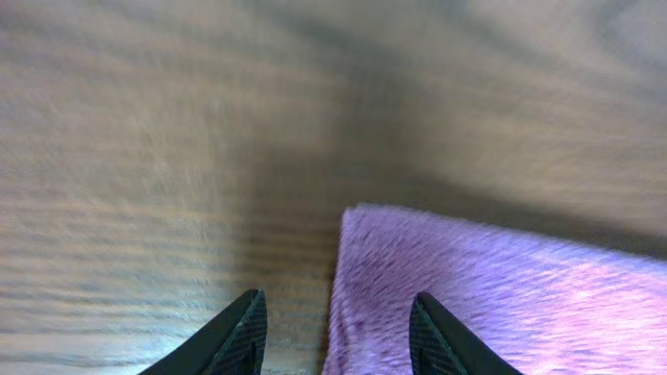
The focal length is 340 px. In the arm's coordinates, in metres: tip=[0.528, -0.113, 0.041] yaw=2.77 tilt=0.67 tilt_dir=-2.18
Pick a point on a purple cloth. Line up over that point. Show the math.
Purple cloth: at (559, 300)
Going straight down, the gripper lands at: (314, 290)
Error right in the image: about 0.112 m
Error up in the image: about -0.006 m
Image right, in the arm's axes = (cos(yaw), sin(yaw)) = (cos(2.77), sin(2.77)) = (-0.932, 0.363)
Image up, in the arm's axes = (-sin(yaw), cos(yaw)) = (-0.363, -0.932)
Move = error right * image right + error up * image up = 0.112 * (-0.932, 0.363) + (-0.006) * (-0.363, -0.932) = (-0.102, 0.046) m
Goal = tip + move = (0.528, -0.113) + (-0.102, 0.046) = (0.426, -0.067) m
Length of the move = sqrt((-0.102)^2 + 0.046^2) = 0.112 m
Lined up already (within 0.02 m)? 0.112 >= 0.02, so no
